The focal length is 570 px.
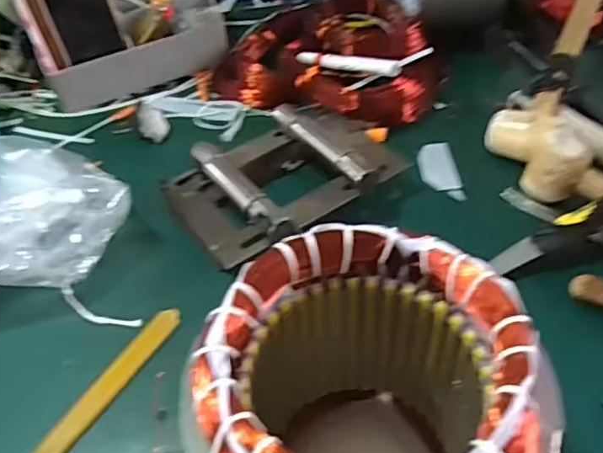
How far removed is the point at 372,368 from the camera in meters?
0.36

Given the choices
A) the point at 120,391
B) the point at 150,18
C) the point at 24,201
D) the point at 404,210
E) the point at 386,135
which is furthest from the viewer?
the point at 150,18

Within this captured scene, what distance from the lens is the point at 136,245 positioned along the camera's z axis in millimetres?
526

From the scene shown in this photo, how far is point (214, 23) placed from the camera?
0.71 meters

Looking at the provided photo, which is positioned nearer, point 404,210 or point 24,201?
point 24,201

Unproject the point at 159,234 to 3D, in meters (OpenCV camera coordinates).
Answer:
(-0.136, 0.008, 0.540)

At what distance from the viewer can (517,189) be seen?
52.8 centimetres

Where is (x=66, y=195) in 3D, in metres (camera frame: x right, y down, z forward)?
(-0.204, -0.027, 0.487)

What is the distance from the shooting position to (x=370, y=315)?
35.4 centimetres

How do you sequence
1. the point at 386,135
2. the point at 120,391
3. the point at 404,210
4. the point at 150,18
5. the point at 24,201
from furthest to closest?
1. the point at 150,18
2. the point at 386,135
3. the point at 404,210
4. the point at 24,201
5. the point at 120,391

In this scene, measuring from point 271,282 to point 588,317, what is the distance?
0.924 ft

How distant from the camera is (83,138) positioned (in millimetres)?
642

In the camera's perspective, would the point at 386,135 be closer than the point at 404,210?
No

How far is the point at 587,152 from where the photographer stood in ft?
1.61

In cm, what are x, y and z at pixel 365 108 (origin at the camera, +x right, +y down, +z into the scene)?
(7.0, -12.9, 62.0)

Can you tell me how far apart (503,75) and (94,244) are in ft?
1.68

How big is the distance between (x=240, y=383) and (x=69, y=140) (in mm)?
485

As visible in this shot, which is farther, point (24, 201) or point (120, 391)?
point (24, 201)

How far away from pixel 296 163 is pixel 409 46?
0.762 feet

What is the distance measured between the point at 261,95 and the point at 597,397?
1.627ft

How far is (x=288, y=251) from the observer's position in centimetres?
25.8

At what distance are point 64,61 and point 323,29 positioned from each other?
313 mm

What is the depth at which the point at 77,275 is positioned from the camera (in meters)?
0.49
